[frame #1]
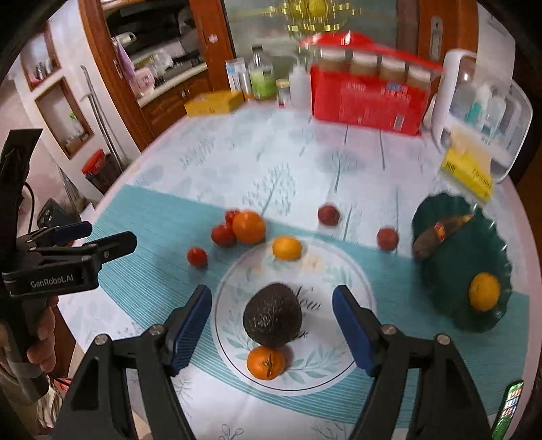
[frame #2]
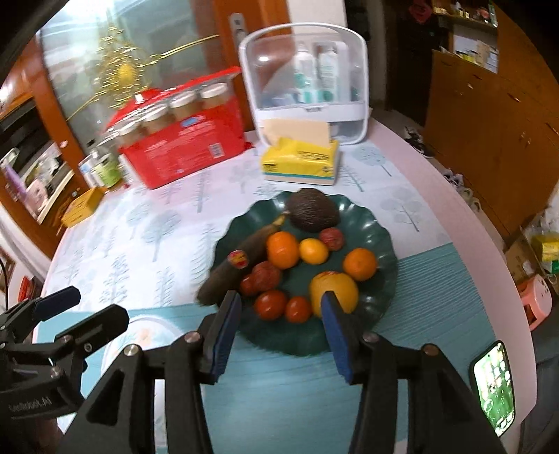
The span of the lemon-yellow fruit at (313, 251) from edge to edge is four centimetres.
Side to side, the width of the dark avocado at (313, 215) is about seven centimetres.
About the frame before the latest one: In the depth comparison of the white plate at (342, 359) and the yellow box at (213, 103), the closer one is the white plate.
